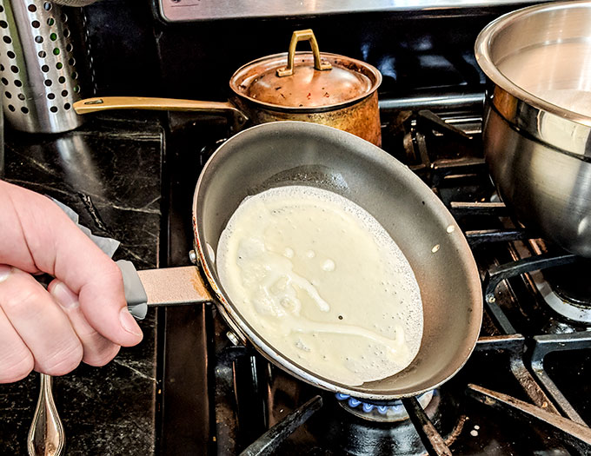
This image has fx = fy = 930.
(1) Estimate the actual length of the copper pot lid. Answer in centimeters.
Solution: Estimated 12.8cm.
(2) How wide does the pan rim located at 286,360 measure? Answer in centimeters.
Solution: I'd put it at 19.3cm.
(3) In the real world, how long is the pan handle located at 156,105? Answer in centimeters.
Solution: 14.4cm or so.
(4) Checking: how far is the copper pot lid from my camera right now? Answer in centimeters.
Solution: Estimated at 79.5cm.
